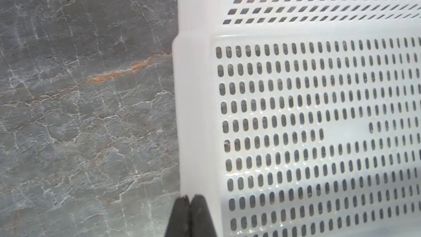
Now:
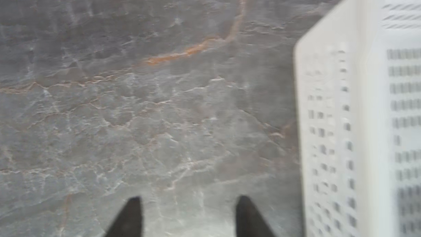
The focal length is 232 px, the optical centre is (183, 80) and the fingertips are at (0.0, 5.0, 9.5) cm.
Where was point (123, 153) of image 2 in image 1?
[70, 168]
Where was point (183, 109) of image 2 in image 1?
[129, 123]
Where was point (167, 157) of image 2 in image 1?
[114, 170]
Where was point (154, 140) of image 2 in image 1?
[100, 154]
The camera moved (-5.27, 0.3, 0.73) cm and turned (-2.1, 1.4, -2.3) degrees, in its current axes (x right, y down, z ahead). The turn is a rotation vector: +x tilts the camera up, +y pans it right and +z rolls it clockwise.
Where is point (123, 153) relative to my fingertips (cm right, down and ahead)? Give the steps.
Same point in image 1: (70, 168)
Lens distortion: small
Corrected for the turn = (70, 168) rotated by (2.1, -1.4, 2.3) degrees = (61, 155)
Parallax in x = 61 - 123 = -62 px
Pixels from centre = 61 - 183 = -122 px
Depth = (focal length × move right - pixels from centre × move ahead) / parallax = (232 × (-5.27) - (-122) × 0.73) / (-62) = (-1222.64 - (-89.06)) / (-62) = -1133.58 / (-62) = 18.3 cm
Right of the camera ≈ -4.7 cm
Down from the camera ≈ 5.4 cm
From the fingertips = (right, down, depth) - fingertips = (-4.7, 5.4, 18.3) - (0.0, 5.0, 9.5) = (-4.7, 0.4, 8.8) cm
Would closing now pinch that exact spot? no
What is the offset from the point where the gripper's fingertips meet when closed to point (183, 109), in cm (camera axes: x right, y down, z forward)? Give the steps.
Same point in image 1: (129, 123)
Lens distortion: small
Corrected for the turn = (129, 123) rotated by (2.1, -1.4, 2.3) degrees = (122, 112)
Parallax in x = 122 - 183 = -61 px
Pixels from centre = 122 - 183 = -61 px
Depth = (focal length × move right - pixels from centre × move ahead) / parallax = (232 × (-5.27) - (-61) × 0.73) / (-61) = (-1222.64 - (-44.53)) / (-61) = -1178.11 / (-61) = 19.3 cm
Right of the camera = (x - centre x) × depth / focal length = (183 - 183) × 19.3 / 232 = 0.0 cm
Down from the camera = (y - centre y) × depth / focal length = (109 - 80) × 19.3 / 232 = 2.4 cm
From the fingertips = (right, down, depth) - fingertips = (0.0, 2.4, 19.3) - (0.0, 5.0, 9.5) = (0.0, -2.6, 9.8) cm
Would closing now pinch that exact spot? no
